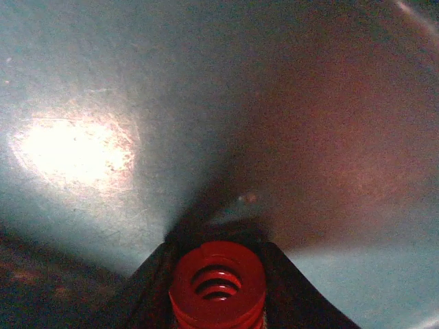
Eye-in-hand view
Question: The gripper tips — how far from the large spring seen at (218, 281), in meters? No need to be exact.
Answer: 0.01 meters

